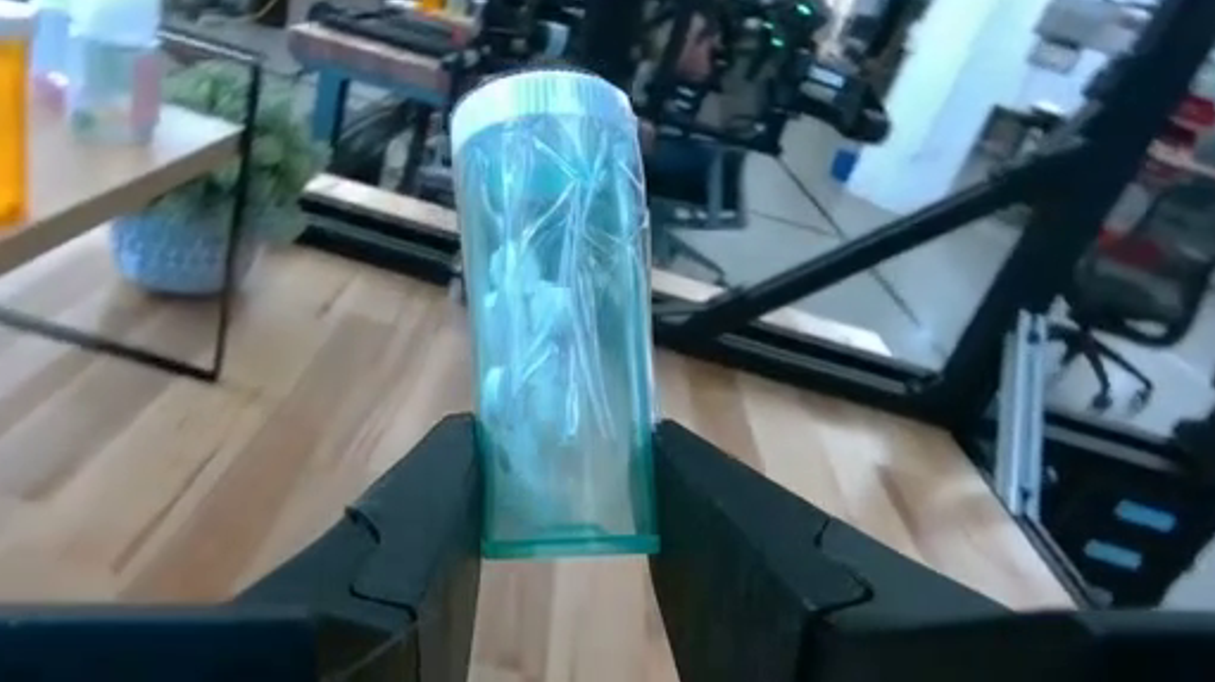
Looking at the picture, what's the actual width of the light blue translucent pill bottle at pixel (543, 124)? 26 mm
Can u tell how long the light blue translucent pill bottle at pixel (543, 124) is 68 mm
